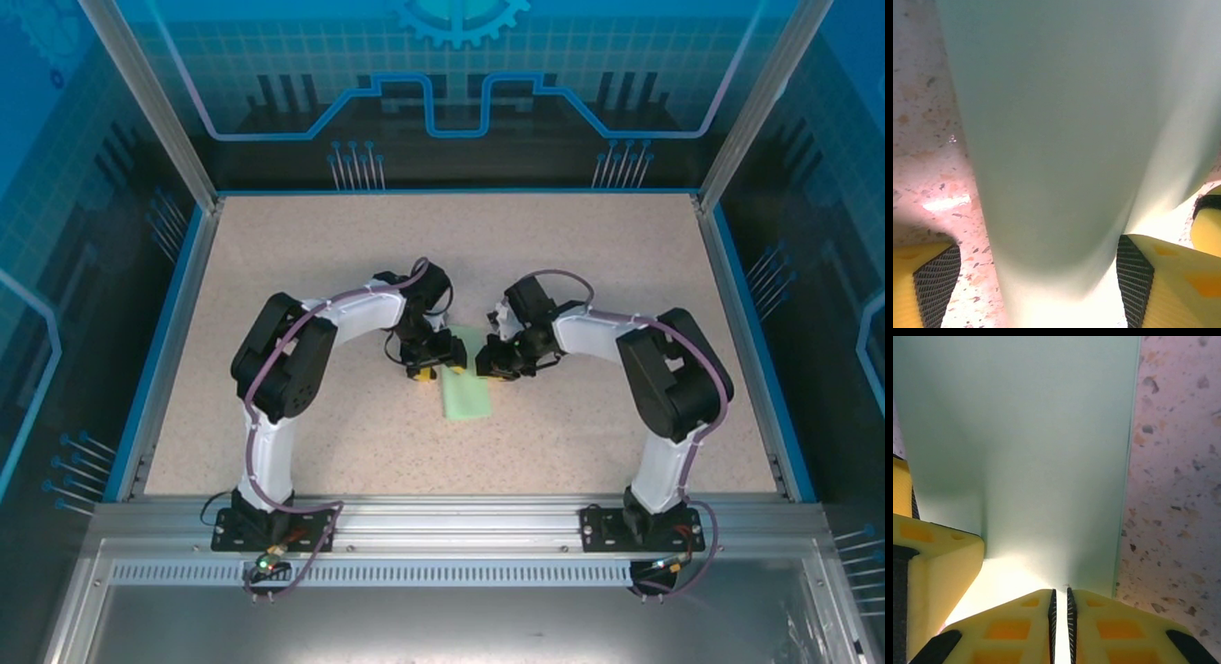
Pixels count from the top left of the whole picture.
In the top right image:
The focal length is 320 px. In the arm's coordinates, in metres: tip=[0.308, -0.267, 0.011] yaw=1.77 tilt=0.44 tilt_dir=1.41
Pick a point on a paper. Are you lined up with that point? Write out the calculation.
Paper: pixel (1093, 99)
Going straight down, the gripper lands at: (1029, 243)
Gap right in the picture ≈ 0.017 m
Gap up in the picture ≈ 0.044 m
Picture right, in the arm's axes = (cos(yaw), sin(yaw)) = (cos(1.77), sin(1.77)) = (-0.198, 0.980)
Picture up, in the arm's axes = (-sin(yaw), cos(yaw)) = (-0.980, -0.198)
Move = gap right × picture right + gap up × picture up = 0.017 × (-0.198, 0.980) + 0.044 × (-0.980, -0.198) = (-0.046, 0.008) m
New position = tip + move = (0.308, -0.267) + (-0.046, 0.008) = (0.262, -0.259) m
Length of the move = √((-0.046)² + 0.008²) = 0.047 m
Lined up (within 0.02 m)? 0.047 ≥ 0.02, so no
